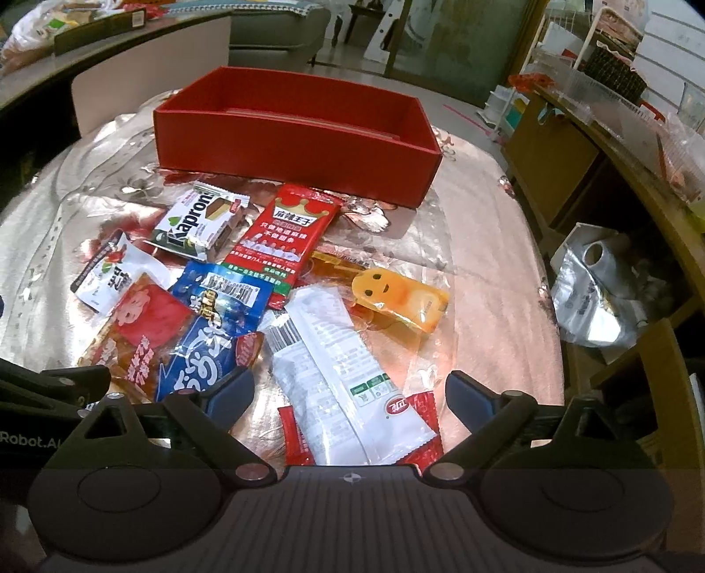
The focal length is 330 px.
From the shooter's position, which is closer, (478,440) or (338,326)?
(478,440)

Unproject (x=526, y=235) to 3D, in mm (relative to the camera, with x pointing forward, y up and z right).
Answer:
(362, 79, 216)

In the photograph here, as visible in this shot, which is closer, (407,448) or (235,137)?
(407,448)

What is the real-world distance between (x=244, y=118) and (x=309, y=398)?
24.1cm

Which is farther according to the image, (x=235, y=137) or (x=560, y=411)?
(x=235, y=137)

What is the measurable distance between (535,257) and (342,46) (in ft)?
8.87

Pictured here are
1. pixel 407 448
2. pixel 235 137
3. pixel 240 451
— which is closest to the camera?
pixel 240 451

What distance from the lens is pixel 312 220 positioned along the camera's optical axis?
26.9 centimetres

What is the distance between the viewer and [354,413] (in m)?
0.17

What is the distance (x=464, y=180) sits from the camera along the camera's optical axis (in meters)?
0.40

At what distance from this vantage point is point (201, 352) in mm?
163

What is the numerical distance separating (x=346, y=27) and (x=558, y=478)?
126.71 inches

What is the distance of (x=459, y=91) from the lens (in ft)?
5.38

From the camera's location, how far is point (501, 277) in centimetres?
30.2

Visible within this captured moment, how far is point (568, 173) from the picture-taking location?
59.9 centimetres

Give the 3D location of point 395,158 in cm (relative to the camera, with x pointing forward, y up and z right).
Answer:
(28.3, 13.0, 4.0)

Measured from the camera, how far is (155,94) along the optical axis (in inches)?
17.94

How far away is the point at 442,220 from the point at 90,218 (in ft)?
1.17

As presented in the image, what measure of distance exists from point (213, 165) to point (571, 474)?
34.6cm

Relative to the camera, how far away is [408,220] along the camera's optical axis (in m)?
0.32

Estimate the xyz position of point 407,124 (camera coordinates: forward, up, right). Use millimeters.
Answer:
(401, 238, 76)

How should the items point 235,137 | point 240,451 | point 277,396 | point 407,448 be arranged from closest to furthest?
point 240,451, point 407,448, point 277,396, point 235,137

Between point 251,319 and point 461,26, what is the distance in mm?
2074
